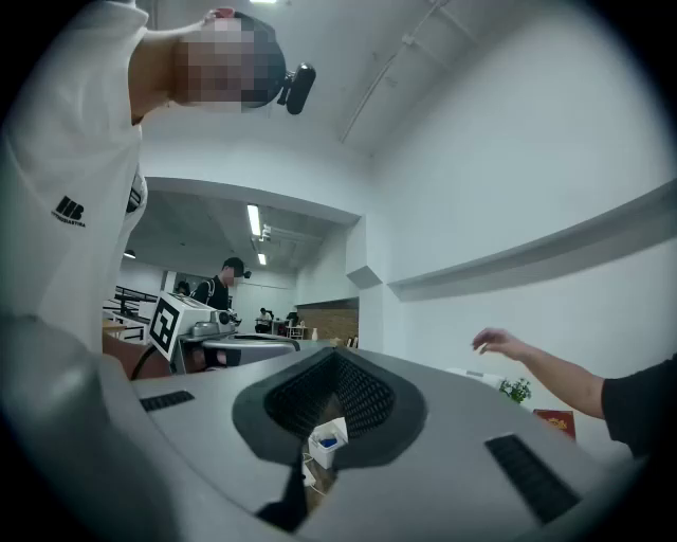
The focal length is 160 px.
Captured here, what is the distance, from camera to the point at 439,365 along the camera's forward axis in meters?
0.88

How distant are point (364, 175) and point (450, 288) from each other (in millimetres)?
1535

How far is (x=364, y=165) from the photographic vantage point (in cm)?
177.6

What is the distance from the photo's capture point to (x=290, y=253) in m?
4.48

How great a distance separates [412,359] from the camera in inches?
43.88

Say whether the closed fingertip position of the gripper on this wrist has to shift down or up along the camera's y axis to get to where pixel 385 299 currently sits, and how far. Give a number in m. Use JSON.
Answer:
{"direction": "down", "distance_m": 0.223}

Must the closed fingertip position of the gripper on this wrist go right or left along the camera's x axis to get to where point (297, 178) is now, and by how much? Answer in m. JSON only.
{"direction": "left", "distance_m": 0.386}

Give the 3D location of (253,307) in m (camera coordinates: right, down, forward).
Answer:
(-2.699, 1.286, 4.625)

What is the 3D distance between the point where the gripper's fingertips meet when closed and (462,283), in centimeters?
109.7

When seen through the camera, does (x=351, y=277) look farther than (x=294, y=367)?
Yes

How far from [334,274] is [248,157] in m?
1.94

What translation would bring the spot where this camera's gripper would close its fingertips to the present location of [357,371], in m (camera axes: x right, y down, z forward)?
(0.017, 0.005, -0.027)

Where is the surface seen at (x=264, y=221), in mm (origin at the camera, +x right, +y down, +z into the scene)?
(-1524, -939, 3070)

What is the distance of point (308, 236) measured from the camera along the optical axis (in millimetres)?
3360

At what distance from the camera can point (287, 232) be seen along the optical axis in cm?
324.4

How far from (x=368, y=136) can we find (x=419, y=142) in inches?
30.10

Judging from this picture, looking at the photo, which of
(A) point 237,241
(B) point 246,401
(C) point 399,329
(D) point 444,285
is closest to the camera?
(B) point 246,401

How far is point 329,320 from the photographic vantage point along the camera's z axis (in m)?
2.98

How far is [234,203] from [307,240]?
166.6cm

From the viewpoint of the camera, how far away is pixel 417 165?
111.7 cm

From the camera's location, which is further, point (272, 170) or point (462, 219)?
point (272, 170)

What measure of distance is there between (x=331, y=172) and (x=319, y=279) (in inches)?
81.01

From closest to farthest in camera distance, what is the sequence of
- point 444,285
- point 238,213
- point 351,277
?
point 444,285, point 351,277, point 238,213

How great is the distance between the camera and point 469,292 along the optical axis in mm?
811

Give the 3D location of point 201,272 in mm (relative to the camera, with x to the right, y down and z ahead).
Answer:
(-3955, 162, 3772)

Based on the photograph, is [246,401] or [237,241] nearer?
[246,401]

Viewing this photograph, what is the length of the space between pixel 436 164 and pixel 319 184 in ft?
3.43
